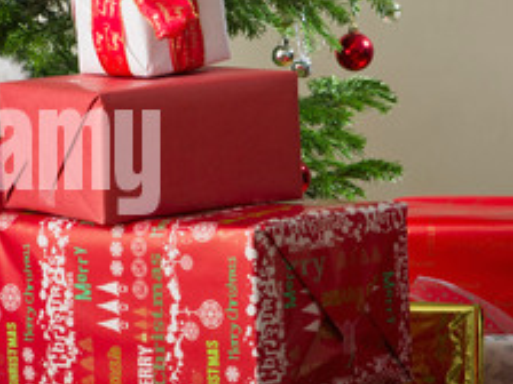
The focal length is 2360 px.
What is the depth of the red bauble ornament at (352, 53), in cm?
352.7
